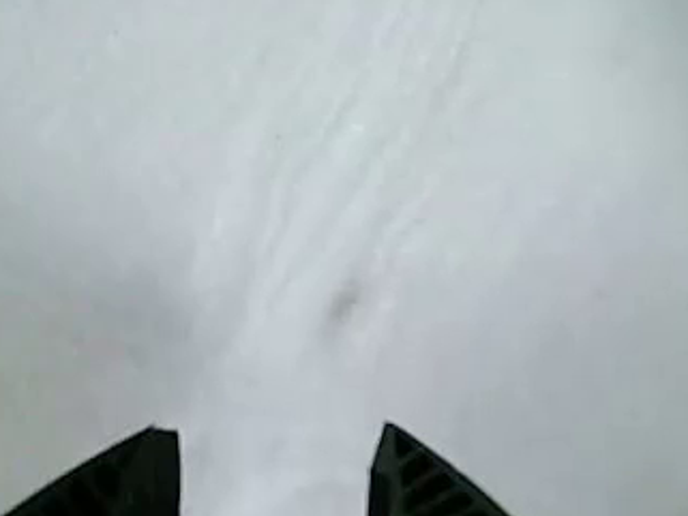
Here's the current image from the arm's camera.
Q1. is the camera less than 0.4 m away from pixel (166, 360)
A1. yep

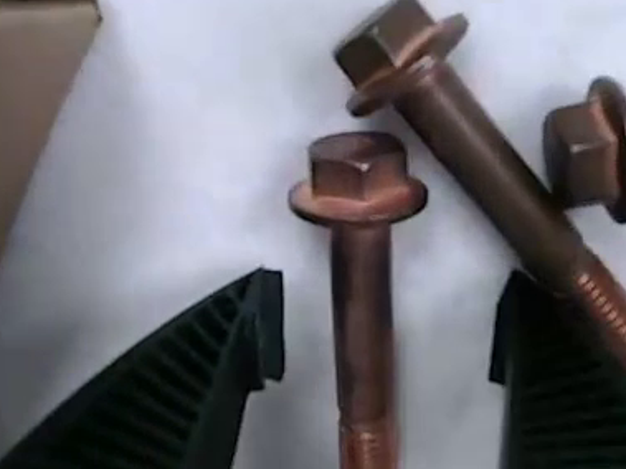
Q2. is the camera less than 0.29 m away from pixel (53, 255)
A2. yep

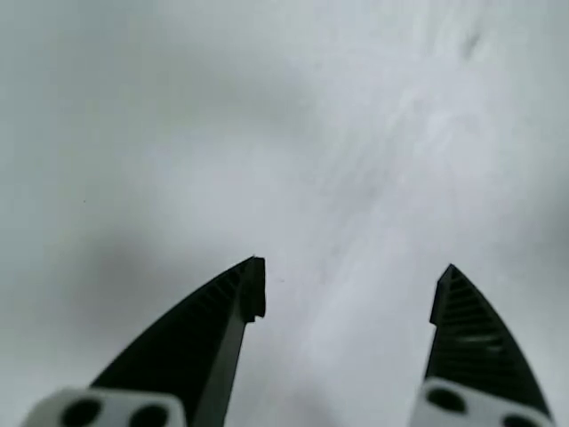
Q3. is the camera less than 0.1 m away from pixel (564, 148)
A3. nope

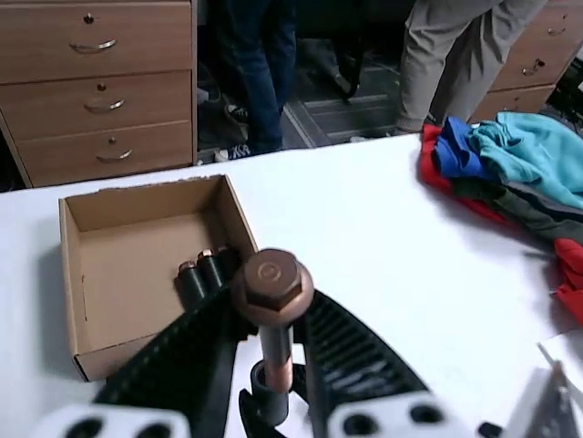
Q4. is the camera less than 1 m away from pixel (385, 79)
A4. nope

